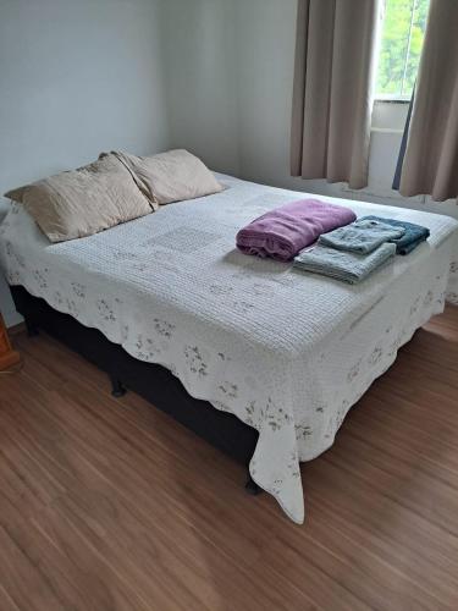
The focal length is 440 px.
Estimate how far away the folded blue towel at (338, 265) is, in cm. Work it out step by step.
Edge pixels: (294, 259), (394, 257)
True size ≈ 36.7 cm
Size in pixels = sqrt((394 - 294)^2 + (259 - 257)^2) = 100 px
Distance from the camera = focal length * true size / size in pixels = 440 * 36.7 / 100 = 161.5 cm
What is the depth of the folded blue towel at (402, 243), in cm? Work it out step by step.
Edge pixels: (358, 220), (427, 238)
True size ≈ 29.6 cm
Size in pixels = sqrt((427 - 358)^2 + (238 - 220)^2) = 71 px
Distance from the camera = focal length * true size / size in pixels = 440 * 29.6 / 71 = 183.4 cm
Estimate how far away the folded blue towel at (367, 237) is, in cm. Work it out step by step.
Edge pixels: (318, 242), (405, 230)
True size ≈ 35.0 cm
Size in pixels = sqrt((405 - 318)^2 + (242 - 230)^2) = 88 px
Distance from the camera = focal length * true size / size in pixels = 440 * 35.0 / 88 = 175.0 cm
